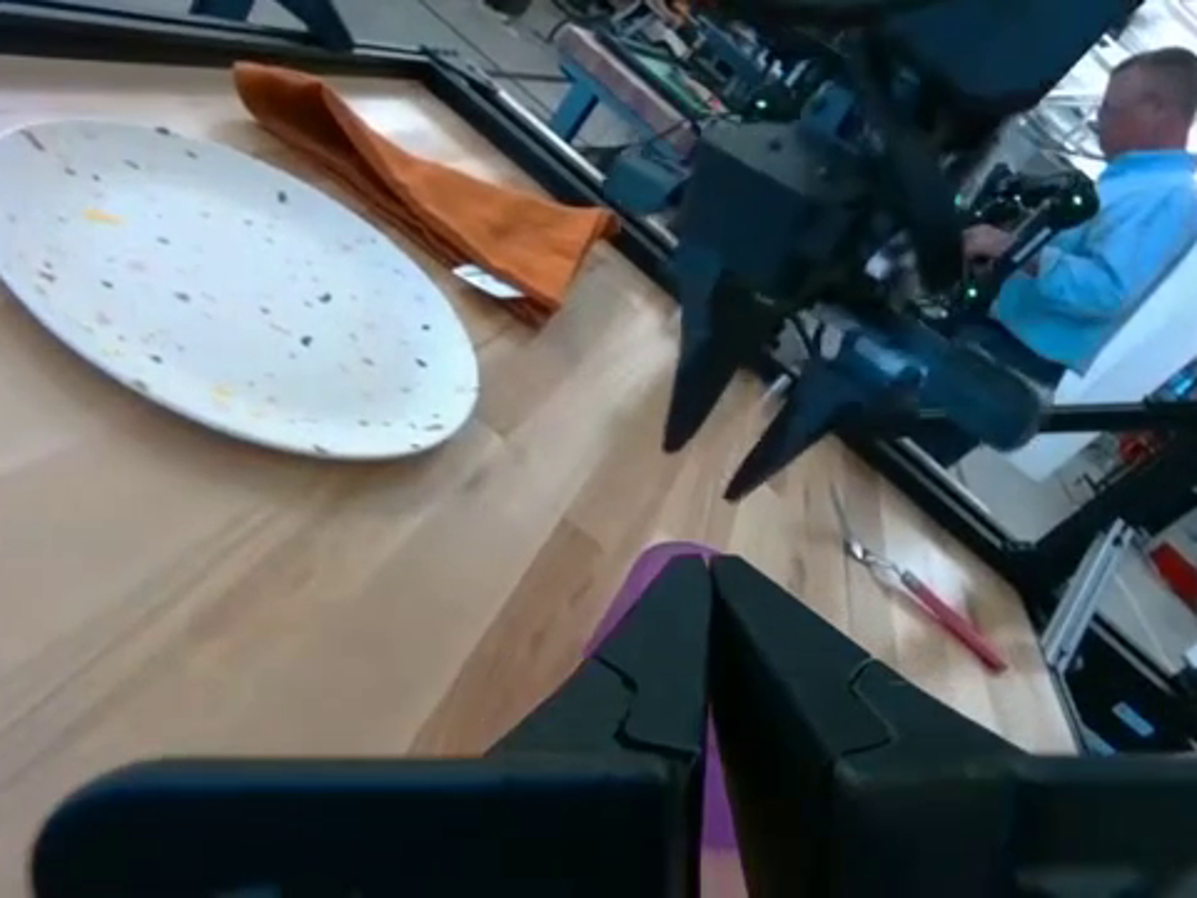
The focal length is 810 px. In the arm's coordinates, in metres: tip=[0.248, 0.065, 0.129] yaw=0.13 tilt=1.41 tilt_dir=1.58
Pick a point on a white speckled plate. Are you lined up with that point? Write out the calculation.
White speckled plate: at (218, 285)
Spot straight below the gripper: below the image
Error right in the image ≈ -0.124 m
Error up in the image ≈ 0.230 m
Image right, in the arm's axes = (cos(yaw), sin(yaw)) = (cos(0.13), sin(0.13)) = (0.992, 0.130)
Image up, in the arm's axes = (-sin(yaw), cos(yaw)) = (-0.130, 0.992)
Move = error right · image right + error up · image up = -0.124 · (0.992, 0.130) + 0.230 · (-0.130, 0.992) = (-0.153, 0.212) m
Target = tip + move = (0.248, 0.065) + (-0.153, 0.212) = (0.095, 0.277) m
Distance to move = √((-0.153)² + 0.212²) = 0.261 m
Lined up (within 0.02 m)? 0.261 ≥ 0.02, so no
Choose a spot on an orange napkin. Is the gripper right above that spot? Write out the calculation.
Orange napkin: at (430, 203)
Spot straight below the gripper: below the image
Error right in the image ≈ -0.083 m
Error up in the image ≈ 0.409 m
Image right, in the arm's axes = (cos(yaw), sin(yaw)) = (cos(0.13), sin(0.13)) = (0.992, 0.130)
Image up, in the arm's axes = (-sin(yaw), cos(yaw)) = (-0.130, 0.992)
Move = error right · image right + error up · image up = -0.083 · (0.992, 0.130) + 0.409 · (-0.130, 0.992) = (-0.136, 0.395) m
Target = tip + move = (0.248, 0.065) + (-0.136, 0.395) = (0.112, 0.460) m
Distance to move = √((-0.136)² + 0.395²) = 0.418 m
Lined up (within 0.02 m)? 0.418 ≥ 0.02, so no
